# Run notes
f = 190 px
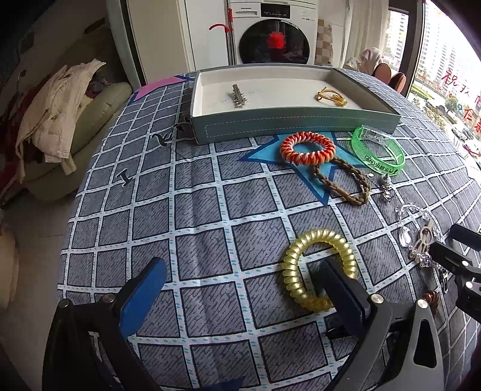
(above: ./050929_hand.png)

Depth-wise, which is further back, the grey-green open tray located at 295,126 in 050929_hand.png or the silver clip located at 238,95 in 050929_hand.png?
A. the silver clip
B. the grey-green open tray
A. the silver clip
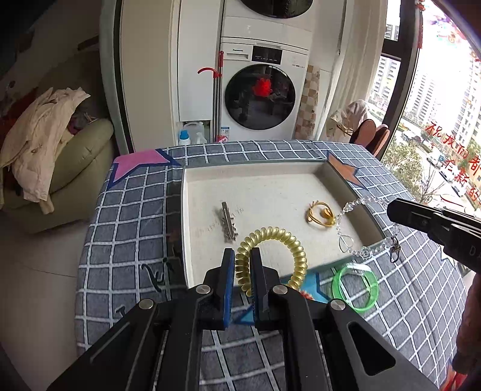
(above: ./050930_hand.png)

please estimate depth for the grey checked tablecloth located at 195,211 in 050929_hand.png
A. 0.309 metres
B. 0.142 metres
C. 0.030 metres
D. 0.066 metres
B. 0.142 metres
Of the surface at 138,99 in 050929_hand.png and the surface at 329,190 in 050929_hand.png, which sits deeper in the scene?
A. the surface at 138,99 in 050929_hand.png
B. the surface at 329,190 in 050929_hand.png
A. the surface at 138,99 in 050929_hand.png
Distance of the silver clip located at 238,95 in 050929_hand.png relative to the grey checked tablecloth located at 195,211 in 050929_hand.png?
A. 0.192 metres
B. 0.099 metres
A. 0.192 metres
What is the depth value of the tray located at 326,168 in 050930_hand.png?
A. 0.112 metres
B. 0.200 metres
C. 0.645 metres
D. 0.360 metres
D. 0.360 metres
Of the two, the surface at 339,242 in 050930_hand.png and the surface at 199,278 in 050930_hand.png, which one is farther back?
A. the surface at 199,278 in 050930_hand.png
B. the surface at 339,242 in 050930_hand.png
B. the surface at 339,242 in 050930_hand.png
